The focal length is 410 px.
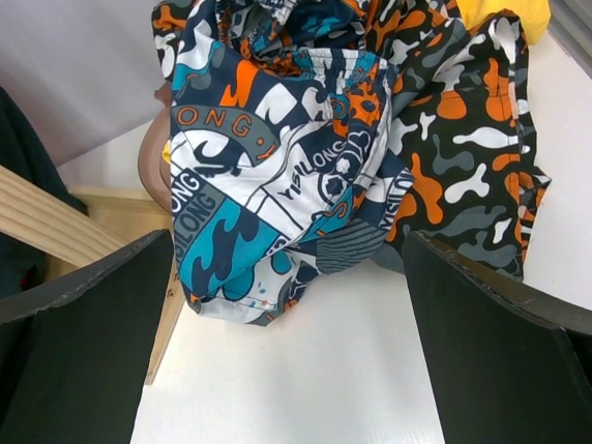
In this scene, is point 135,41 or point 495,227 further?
point 135,41

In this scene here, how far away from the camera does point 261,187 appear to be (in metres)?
0.307

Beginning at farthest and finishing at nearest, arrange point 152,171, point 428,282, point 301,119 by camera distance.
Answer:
1. point 152,171
2. point 301,119
3. point 428,282

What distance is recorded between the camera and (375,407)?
36.3 centimetres

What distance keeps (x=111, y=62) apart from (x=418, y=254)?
2.056 ft

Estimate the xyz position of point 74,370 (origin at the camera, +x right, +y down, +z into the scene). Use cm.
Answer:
(-4.8, 3.2, 8.4)

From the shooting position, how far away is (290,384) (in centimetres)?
39.9

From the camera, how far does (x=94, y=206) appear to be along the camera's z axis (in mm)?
614

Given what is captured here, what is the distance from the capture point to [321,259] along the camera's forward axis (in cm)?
35.9

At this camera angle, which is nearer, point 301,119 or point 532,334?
point 532,334

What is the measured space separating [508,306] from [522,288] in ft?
0.045

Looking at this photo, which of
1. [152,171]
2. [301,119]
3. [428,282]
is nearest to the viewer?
[428,282]

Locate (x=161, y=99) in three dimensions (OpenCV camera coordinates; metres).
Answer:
(-0.177, -0.162, 0.515)

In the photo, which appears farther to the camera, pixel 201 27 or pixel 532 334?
pixel 201 27

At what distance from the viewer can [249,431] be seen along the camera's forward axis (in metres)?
0.390

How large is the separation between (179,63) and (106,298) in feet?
1.103

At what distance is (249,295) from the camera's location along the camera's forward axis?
1.201ft

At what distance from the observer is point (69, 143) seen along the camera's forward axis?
2.324ft

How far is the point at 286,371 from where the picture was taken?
40.7 centimetres

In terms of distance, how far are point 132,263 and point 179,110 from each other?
27.7 centimetres

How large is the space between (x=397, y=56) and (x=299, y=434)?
38.1 centimetres

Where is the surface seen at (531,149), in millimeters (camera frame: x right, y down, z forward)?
(190, -59, 326)

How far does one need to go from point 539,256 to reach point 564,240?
2.7 centimetres
